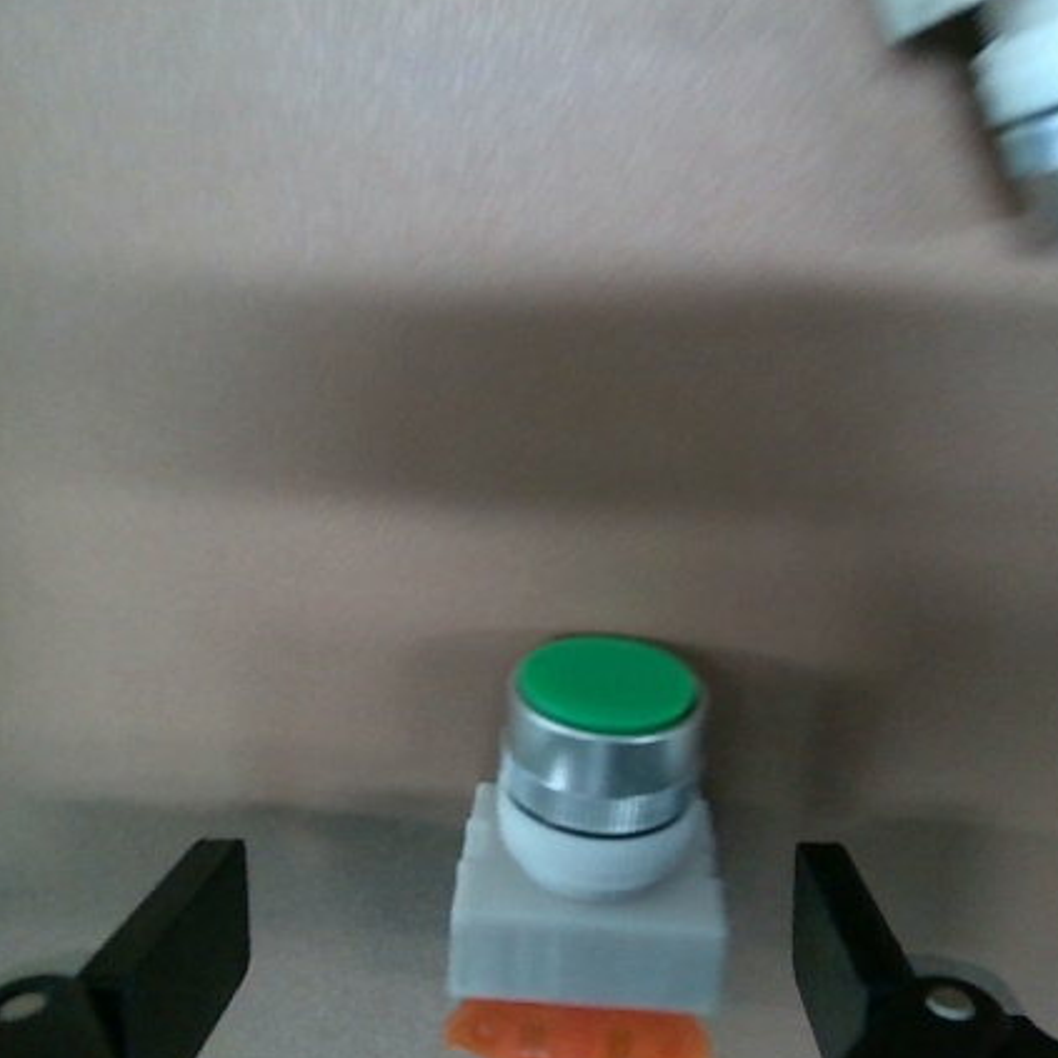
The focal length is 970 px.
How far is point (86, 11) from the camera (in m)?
0.118
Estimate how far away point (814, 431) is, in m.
0.134
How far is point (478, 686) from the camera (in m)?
0.147
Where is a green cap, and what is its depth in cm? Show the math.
Location: (594, 684)
Edge pixels: (518, 685), (696, 685)
Apparent size = 696 - 518 = 178 px
True size ≈ 2.4 cm
Distance = focal length · true size / apparent size = 970 · 2.4 / 178 = 13.1 cm
